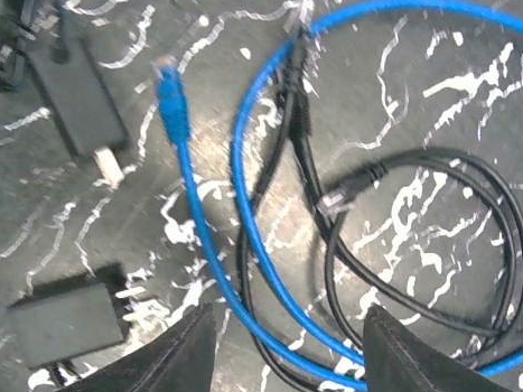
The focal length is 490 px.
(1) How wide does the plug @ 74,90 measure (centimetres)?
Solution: Probably around 2.7 centimetres.
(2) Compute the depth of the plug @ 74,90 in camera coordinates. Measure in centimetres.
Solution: It's roughly 21.7 centimetres from the lens.
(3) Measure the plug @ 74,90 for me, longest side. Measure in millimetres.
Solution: 65 millimetres.
